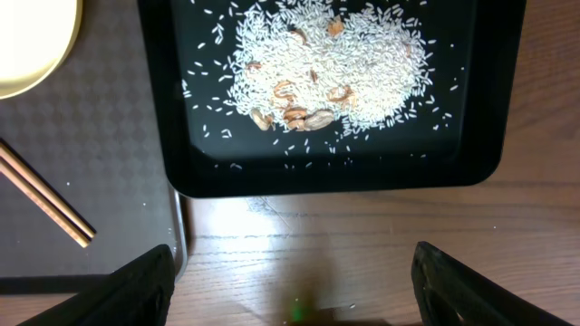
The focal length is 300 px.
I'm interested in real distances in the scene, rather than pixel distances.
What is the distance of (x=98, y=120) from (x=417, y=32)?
28.8 centimetres

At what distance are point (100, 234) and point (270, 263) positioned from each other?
174 mm

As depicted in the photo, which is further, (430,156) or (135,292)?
(430,156)

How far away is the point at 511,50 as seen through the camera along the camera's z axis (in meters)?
0.22

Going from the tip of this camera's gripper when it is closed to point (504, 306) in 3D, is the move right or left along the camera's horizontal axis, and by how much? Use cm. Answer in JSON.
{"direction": "right", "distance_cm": 4.1}

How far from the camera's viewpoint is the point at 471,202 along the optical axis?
0.952 ft

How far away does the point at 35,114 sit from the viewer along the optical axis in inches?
10.25

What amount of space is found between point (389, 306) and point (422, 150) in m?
0.18

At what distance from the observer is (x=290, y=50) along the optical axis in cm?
24.6

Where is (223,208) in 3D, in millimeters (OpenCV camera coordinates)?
(-63, 46, 289)

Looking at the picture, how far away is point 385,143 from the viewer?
271 millimetres

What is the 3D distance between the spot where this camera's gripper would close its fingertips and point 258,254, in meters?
0.22

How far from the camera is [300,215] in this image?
0.958 feet

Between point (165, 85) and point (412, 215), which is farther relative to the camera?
point (412, 215)

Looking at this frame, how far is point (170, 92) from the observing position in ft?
0.81

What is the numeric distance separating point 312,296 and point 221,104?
22.3 centimetres

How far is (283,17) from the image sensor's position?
0.788 feet

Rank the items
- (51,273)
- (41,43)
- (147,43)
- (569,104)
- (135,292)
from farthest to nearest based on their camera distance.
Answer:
(51,273)
(569,104)
(41,43)
(147,43)
(135,292)

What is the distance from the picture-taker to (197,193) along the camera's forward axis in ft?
0.81

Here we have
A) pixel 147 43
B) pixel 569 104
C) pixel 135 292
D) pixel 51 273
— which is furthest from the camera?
pixel 51 273

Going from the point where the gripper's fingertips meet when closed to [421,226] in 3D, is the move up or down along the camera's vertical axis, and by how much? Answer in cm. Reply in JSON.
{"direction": "down", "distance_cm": 3.1}

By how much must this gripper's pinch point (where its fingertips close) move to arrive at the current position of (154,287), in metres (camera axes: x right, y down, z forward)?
(-0.039, 0.002, -0.009)

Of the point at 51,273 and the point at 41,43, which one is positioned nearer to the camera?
the point at 41,43

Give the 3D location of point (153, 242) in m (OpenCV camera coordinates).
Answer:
(-0.135, 0.082, 0.296)

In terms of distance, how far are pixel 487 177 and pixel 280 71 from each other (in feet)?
0.63

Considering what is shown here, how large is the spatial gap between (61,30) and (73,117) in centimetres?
7.2

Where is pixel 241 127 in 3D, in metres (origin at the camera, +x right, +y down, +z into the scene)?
(-0.041, -0.031, 0.265)
